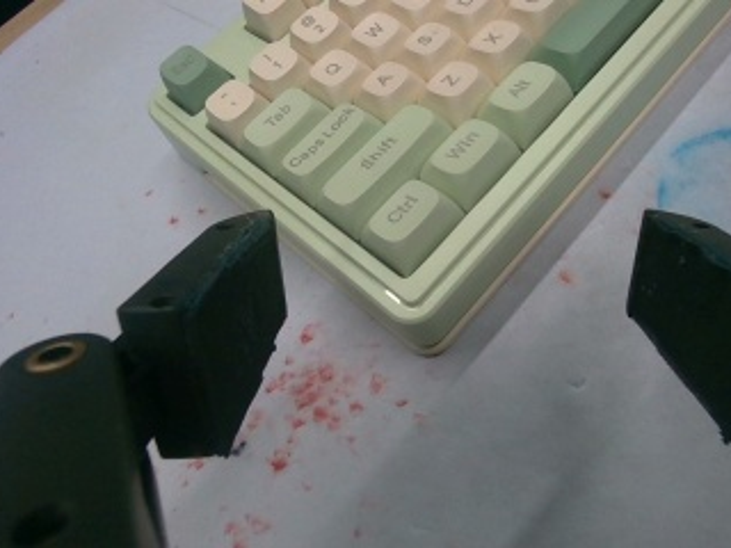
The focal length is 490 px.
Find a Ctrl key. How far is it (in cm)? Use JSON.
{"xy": [412, 222], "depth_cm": 12.1}
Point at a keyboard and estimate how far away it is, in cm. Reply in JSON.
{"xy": [412, 122], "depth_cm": 13.5}
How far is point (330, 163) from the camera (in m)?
0.137
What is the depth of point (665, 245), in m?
0.093
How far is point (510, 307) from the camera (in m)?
0.135
